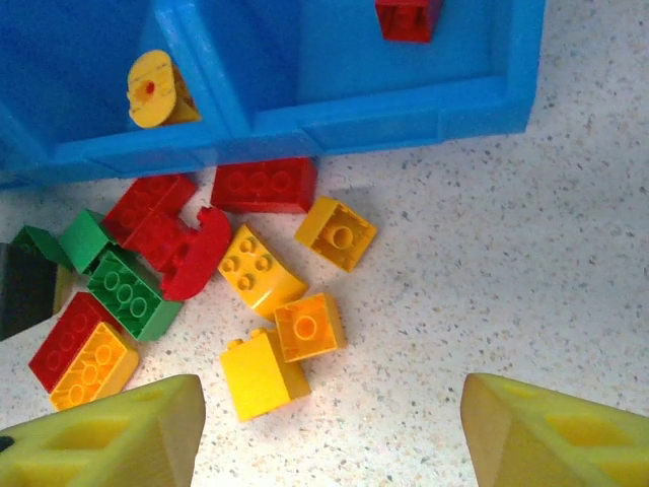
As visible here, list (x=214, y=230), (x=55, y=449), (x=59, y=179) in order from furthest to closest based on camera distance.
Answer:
(x=59, y=179) > (x=214, y=230) > (x=55, y=449)

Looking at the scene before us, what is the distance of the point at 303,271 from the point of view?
24.9cm

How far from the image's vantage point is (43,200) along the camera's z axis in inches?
13.56

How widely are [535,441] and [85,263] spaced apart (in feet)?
0.939

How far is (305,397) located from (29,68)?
263mm

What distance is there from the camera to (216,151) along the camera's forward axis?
0.238 meters

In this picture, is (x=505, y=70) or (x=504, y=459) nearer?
(x=504, y=459)

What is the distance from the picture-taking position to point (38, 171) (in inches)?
11.00

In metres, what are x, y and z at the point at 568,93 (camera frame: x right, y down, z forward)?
(0.136, -0.087, 0.221)

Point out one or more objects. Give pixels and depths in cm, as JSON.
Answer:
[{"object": "smooth yellow block", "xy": [261, 373], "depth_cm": 21.0}]

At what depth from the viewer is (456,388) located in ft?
0.678

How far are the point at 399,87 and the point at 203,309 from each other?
0.194m

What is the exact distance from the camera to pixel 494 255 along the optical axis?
21.5 cm

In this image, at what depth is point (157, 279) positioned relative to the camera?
0.278m

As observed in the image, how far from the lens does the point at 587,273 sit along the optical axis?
19.9cm

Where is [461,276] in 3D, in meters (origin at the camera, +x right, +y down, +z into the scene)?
(0.075, 0.016, 0.218)

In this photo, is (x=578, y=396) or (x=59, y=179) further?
(x=59, y=179)

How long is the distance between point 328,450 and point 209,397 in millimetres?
83
